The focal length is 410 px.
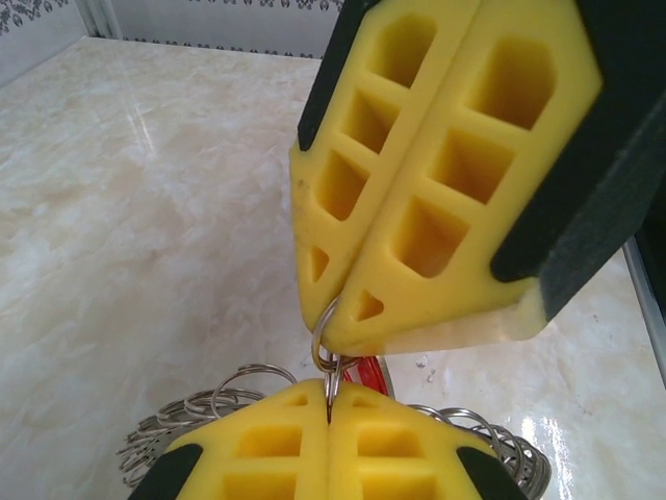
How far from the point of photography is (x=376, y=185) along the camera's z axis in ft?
0.221

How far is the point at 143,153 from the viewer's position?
0.417 metres

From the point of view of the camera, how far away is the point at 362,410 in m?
0.076

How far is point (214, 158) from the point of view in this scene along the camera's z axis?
1.343ft

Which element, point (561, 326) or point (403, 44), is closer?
point (403, 44)

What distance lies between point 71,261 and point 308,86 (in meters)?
0.336

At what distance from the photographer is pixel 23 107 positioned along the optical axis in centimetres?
48.5

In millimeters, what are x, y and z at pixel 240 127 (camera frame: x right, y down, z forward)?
(-93, -137, 447)

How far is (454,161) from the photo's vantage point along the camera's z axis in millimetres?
61

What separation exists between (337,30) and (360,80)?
1.2 centimetres

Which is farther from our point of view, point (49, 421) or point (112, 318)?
point (112, 318)

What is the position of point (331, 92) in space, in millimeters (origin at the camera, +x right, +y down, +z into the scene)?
(1, -29, 74)

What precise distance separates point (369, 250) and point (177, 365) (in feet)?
0.753

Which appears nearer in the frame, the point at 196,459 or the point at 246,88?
the point at 196,459

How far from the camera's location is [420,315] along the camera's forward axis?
0.061 m

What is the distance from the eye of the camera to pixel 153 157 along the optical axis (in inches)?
16.22

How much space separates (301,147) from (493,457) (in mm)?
62
